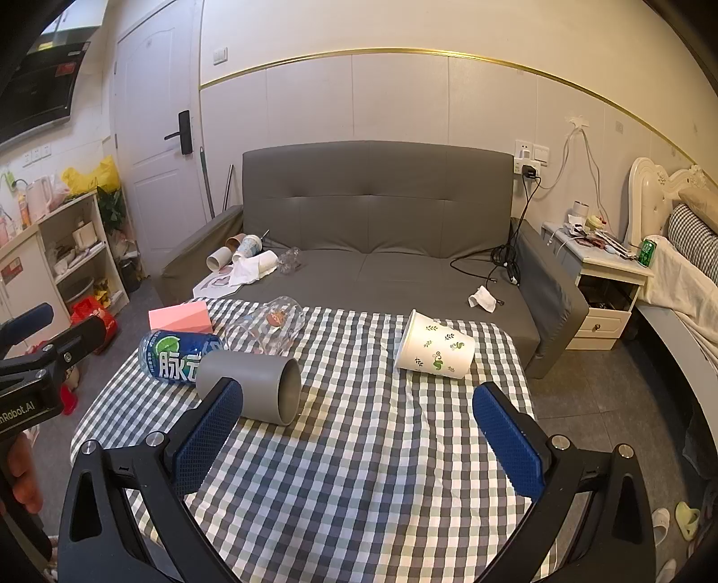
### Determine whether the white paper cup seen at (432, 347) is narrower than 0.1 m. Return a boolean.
True

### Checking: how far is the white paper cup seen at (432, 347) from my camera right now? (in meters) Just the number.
0.290

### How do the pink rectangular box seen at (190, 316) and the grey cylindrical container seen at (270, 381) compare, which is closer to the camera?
grey cylindrical container

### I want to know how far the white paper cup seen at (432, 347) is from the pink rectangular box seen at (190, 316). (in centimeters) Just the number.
33.6

